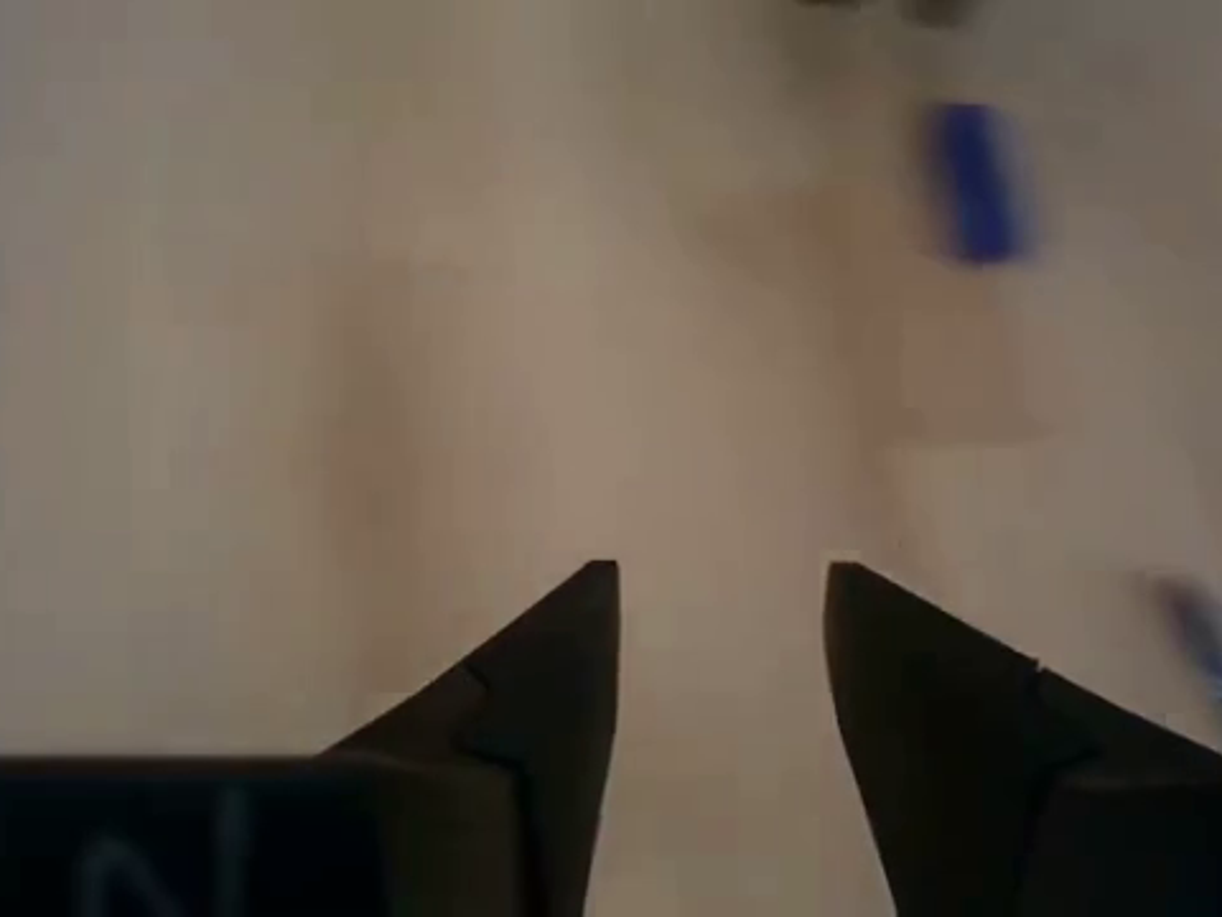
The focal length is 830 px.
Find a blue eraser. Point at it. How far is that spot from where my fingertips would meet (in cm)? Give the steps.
Where the fingertips would meet: at (739, 610), depth ~ 11.0 cm
Blue eraser: at (966, 126), depth ~ 24.4 cm
Ahead = object depth - fingertip depth = 24.4 - 11.0 = 13.4 cm
Right of the fingertips ~ 8.0 cm
Down from the fingertips ~ -12.1 cm
Straight-line distance = sqrt(ahead**2 + right**2 + down**2) = sqrt(13.4**2 + 8.0**2 + (-12.1)**2) = 19.7 cm
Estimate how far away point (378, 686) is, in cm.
17.8
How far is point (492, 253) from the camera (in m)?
0.211
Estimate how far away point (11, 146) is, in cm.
19.5
